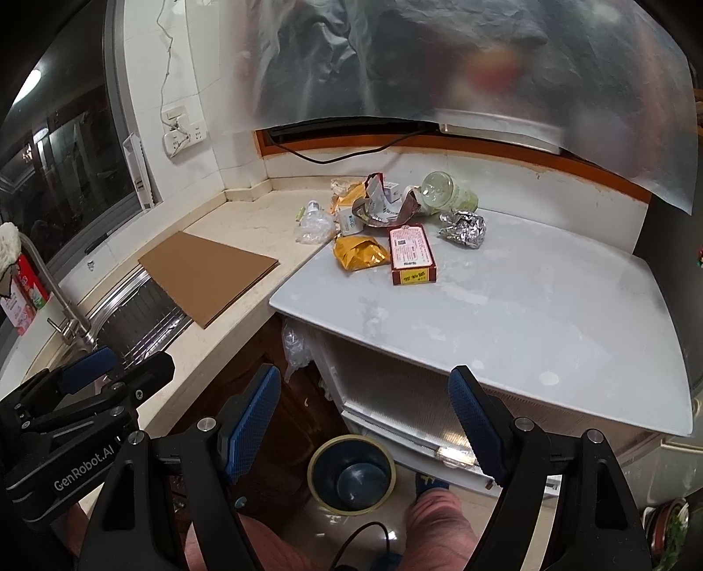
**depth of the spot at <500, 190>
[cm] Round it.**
Looks like 48 cm.

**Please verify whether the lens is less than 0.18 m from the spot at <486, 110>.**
No.

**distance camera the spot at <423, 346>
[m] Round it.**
Somewhere near 0.30 m.

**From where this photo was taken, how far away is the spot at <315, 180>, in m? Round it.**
Somewhere near 0.67 m.

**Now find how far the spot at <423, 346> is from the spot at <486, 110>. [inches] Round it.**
Roughly 17 in.

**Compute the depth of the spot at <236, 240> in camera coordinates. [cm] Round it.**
Close to 52 cm.

